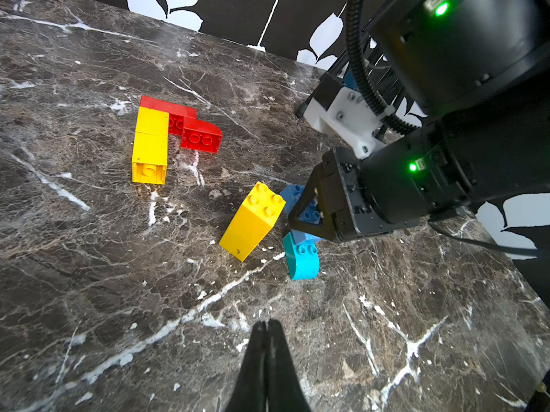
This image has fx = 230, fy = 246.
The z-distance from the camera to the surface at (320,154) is 419 millimetres.
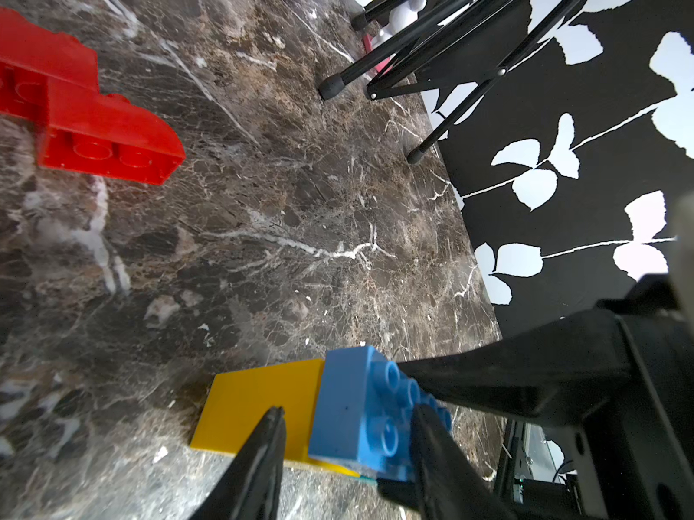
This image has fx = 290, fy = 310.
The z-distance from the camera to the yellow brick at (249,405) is 122 millimetres.
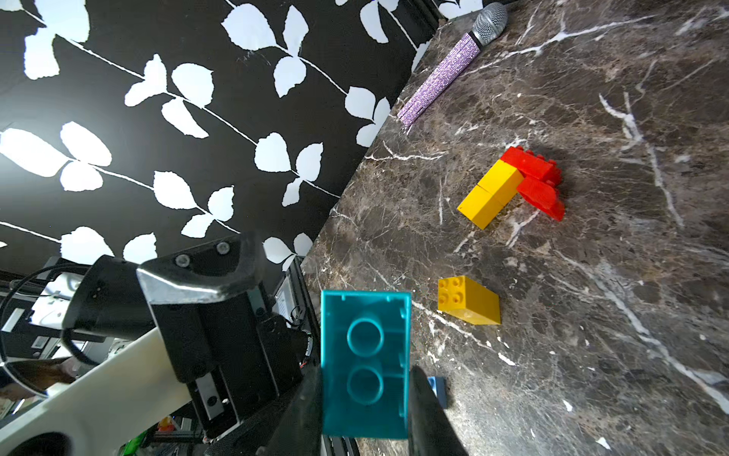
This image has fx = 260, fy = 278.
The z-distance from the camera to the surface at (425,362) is 345 millimetres.
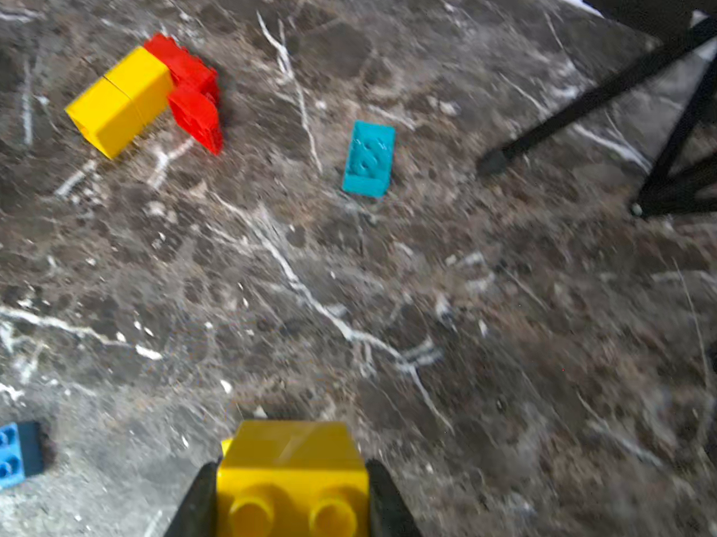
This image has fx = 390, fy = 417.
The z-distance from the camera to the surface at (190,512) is 71 millimetres.
